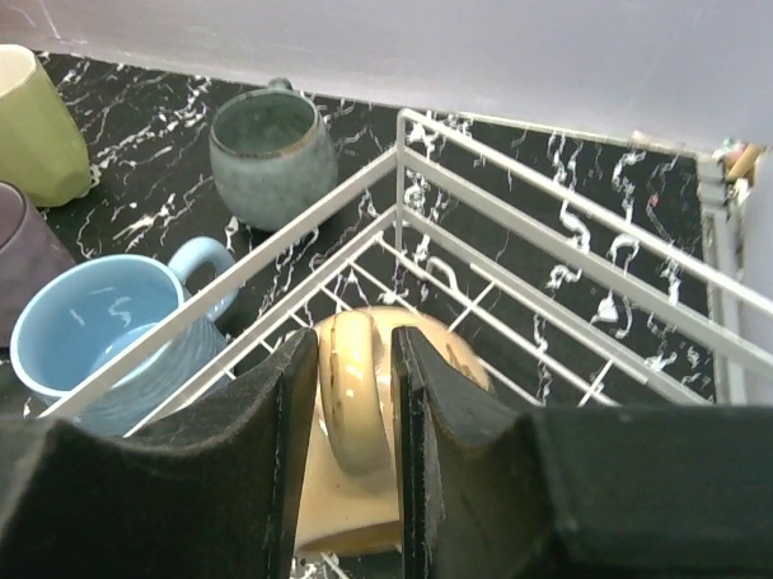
Q: distance left right from fingers to the green-lined cup? I need it in centimeters. Number only. Count right as positive.
A: -25.8
Q: What lateral correction lines the TCP up with the tan mug at (348, 505)? I need it in centimeters. Number only. Positive means right.
A: -0.3
Q: Give the lateral move that would center the gripper on the light blue mug at (103, 305). I need it in centimeters. Number only. Positive means right.
A: -16.2
Q: Does the end effector need a leftward or rightward shift to align with the dish rack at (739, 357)?
A: right
